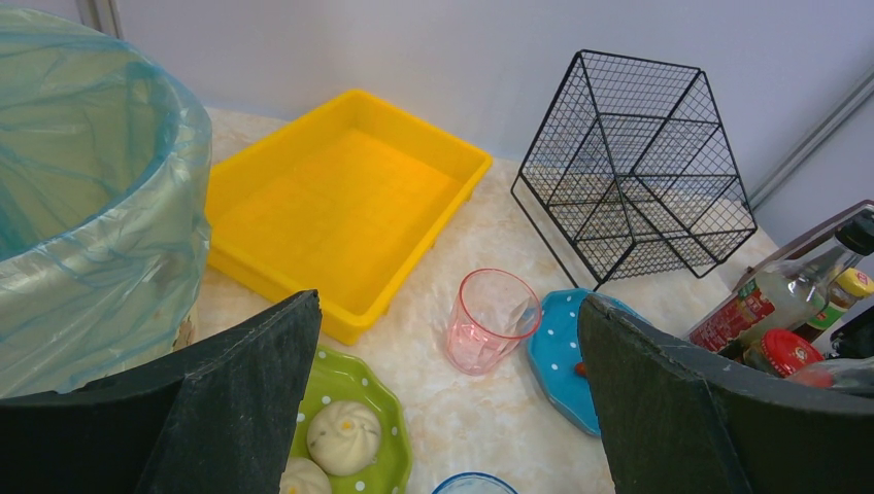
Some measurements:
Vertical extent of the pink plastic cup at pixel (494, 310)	92 mm
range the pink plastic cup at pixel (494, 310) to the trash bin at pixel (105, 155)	366 mm
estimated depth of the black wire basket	840 mm
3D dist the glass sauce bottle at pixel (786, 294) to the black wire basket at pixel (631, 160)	458 mm
